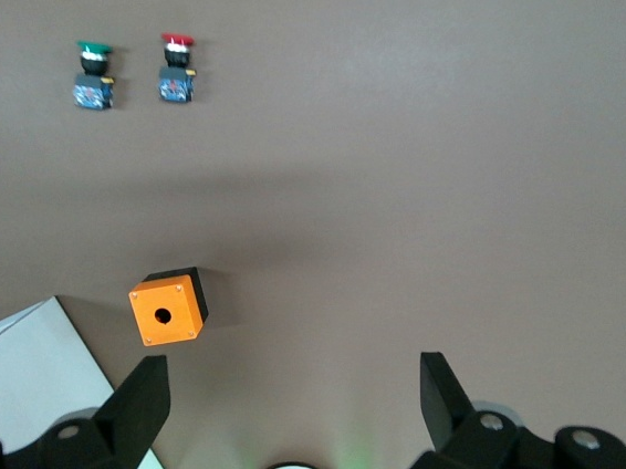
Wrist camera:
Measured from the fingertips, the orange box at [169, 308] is 0.429 metres away.
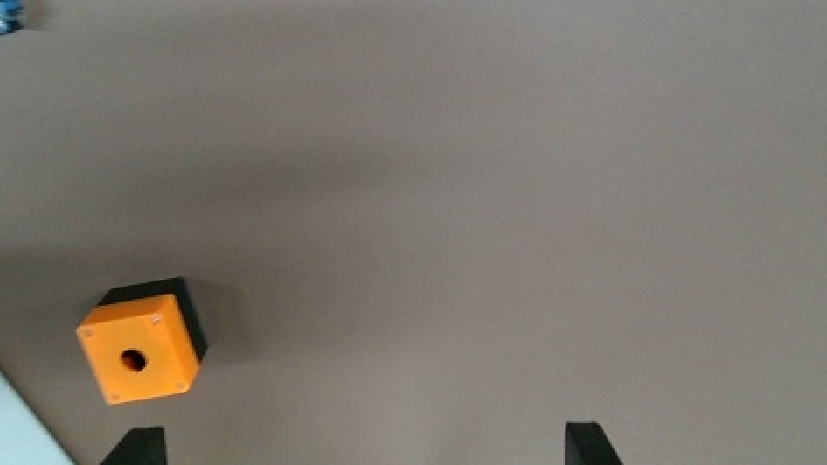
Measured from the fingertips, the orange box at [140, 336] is 0.438 metres away.
